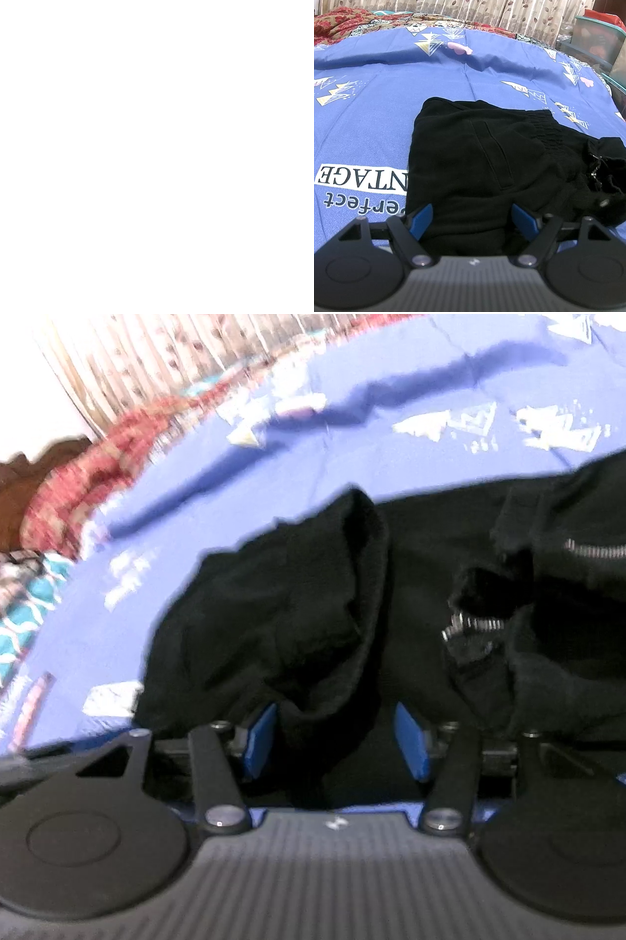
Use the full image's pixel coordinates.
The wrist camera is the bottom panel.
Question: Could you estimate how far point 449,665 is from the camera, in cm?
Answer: 15.0cm

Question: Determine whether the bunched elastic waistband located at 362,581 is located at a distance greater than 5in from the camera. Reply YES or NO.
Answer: YES

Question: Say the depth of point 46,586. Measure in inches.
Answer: 29.8in

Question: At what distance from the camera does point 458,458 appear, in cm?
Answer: 30.3cm

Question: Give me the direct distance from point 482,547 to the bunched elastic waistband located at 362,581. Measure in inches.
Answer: 2.8in

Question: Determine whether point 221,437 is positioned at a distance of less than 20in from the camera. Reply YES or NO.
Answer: NO

